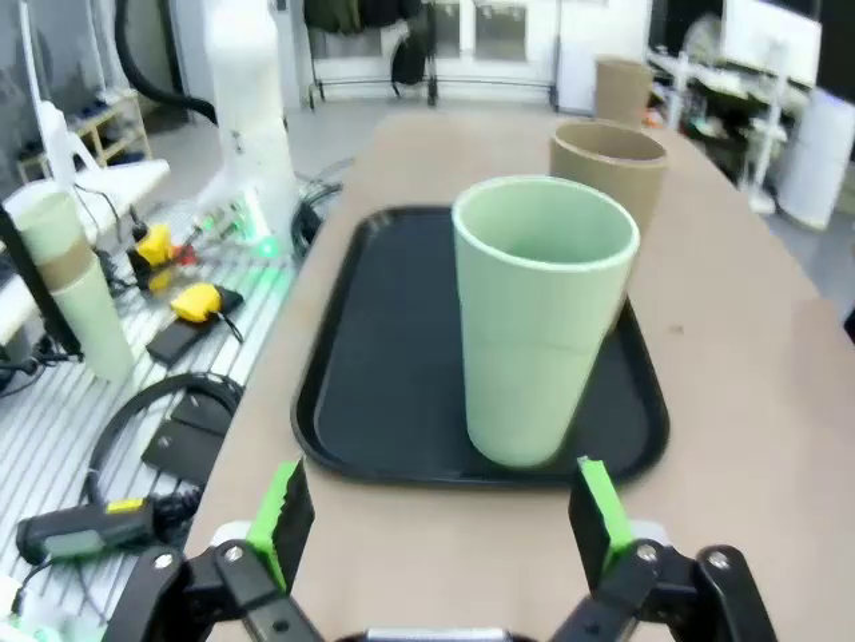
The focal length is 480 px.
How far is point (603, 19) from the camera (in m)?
3.28
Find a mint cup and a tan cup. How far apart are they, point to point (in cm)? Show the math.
Mint cup: pixel (544, 246), depth ≈ 26.4 cm
Tan cup: pixel (624, 80), depth ≈ 55.7 cm
Gap across the image ≈ 35.6 cm
Depth gap = 55.7 - 26.4 = 29.3 cm
Distance = √(gap across the image² + depth gap²) = √(35.6² + 29.3²) = 46.1 cm
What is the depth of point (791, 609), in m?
0.21
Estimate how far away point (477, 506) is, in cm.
28.3
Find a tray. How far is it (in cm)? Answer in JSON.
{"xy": [378, 404], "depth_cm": 34.0}
